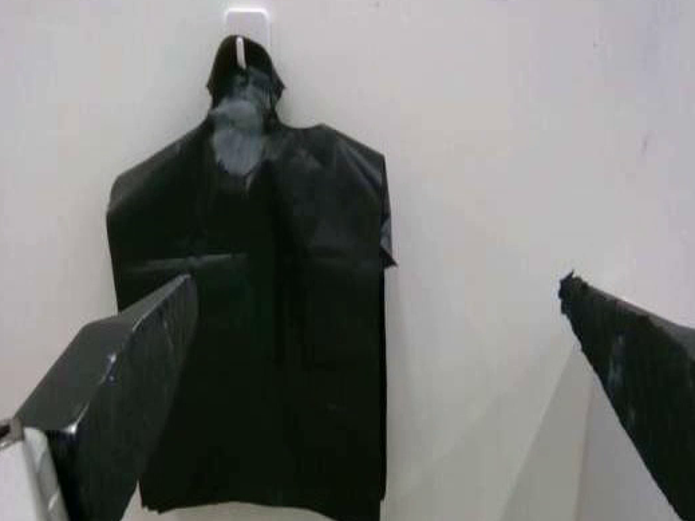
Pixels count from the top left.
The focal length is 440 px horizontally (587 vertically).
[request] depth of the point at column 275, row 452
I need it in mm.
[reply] ~532mm
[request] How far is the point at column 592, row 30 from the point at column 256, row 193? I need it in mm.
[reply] ~384mm
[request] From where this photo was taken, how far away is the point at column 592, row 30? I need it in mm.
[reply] ~482mm
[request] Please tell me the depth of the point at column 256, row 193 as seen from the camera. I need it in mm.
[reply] ~464mm
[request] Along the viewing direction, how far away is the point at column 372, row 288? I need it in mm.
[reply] ~466mm
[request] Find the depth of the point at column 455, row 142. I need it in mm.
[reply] ~504mm
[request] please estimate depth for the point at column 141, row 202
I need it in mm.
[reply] ~468mm
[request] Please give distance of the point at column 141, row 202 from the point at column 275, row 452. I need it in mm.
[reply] ~270mm
